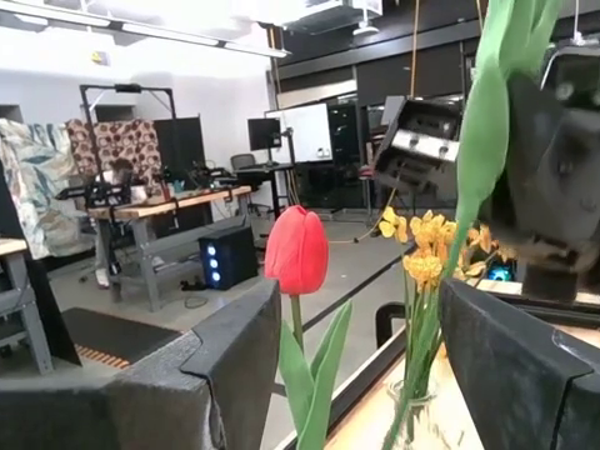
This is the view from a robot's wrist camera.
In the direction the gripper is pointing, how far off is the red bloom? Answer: 9.7 cm
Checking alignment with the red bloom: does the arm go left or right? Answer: Left
